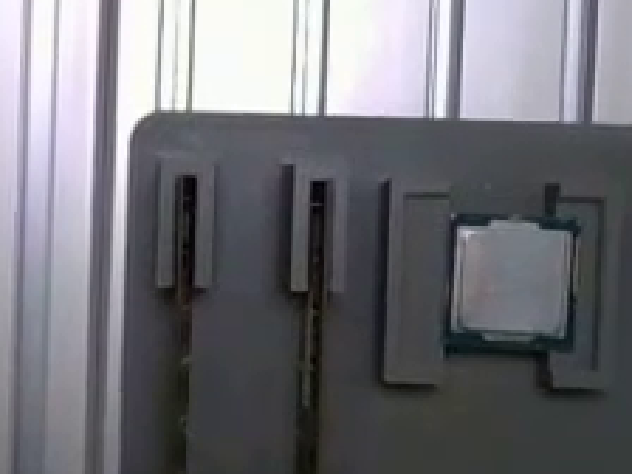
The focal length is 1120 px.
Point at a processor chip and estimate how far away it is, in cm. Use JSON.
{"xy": [512, 263], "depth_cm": 30.6}
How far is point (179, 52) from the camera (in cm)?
32.3
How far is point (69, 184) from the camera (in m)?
0.325
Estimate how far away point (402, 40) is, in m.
0.322
